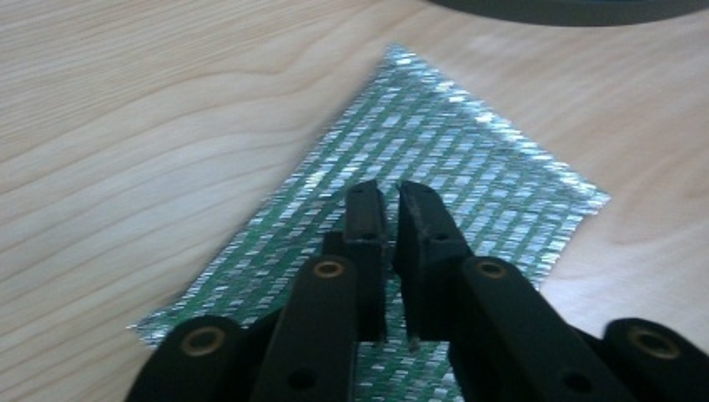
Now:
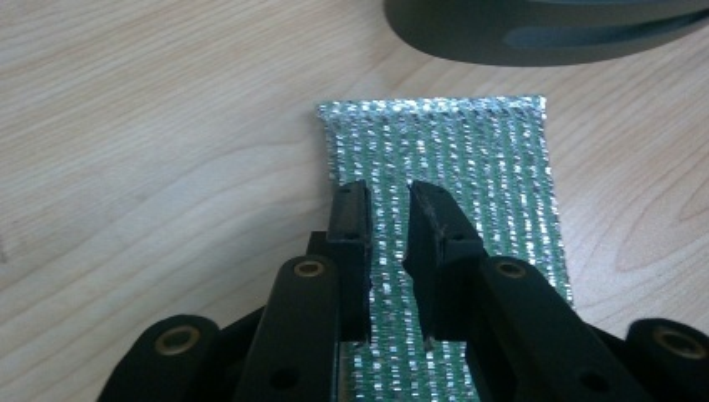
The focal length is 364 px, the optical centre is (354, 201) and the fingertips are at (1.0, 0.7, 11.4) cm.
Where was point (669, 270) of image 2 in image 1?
[671, 250]
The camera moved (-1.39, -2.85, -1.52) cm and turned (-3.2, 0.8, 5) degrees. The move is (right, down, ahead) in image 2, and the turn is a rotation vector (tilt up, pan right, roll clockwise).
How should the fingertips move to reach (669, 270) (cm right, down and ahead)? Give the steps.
Same point in image 1: (671, 250)
Lens distortion: small
With the camera's turn undone = (671, 250) rotated by (3.2, -0.8, -5) degrees = (663, 202)
Shift in y = 202 - 270 = -68 px
Pixels from centre = 202 - 201 = 1 px
Depth = (focal length * move down - pixels from centre * move ahead) / shift = (364 * (-2.85) - 1 * (-1.52)) / (-68) = (-1037.4 - (-1.52)) / (-68) = -1035.88 / (-68) = 15.2 cm
Right of the camera: about 13.3 cm
Down from the camera: about 2.9 cm
From the fingertips = (right, down, depth) - fingertips = (13.3, 2.9, 15.2) - (1.0, 0.7, 11.4) = (12.3, 2.2, 3.8) cm
Between the fingers? no
